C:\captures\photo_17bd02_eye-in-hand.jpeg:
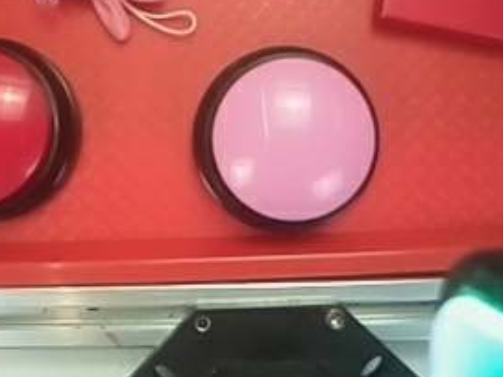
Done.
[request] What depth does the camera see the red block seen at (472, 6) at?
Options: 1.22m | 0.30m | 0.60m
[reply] 0.30m
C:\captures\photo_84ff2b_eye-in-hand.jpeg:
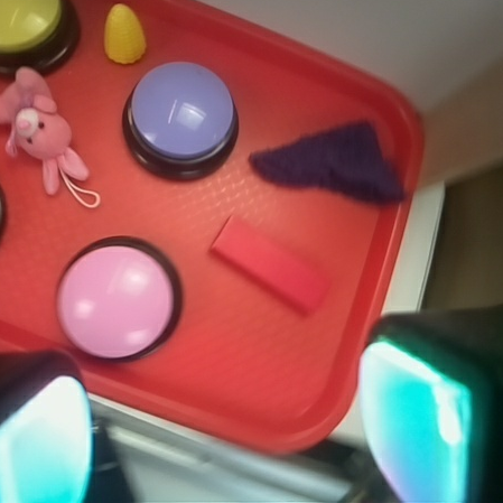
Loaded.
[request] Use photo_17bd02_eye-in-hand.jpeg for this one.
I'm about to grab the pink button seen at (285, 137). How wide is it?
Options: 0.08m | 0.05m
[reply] 0.08m
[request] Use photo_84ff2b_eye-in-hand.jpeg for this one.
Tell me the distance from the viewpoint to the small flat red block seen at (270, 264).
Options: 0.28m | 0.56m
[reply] 0.28m
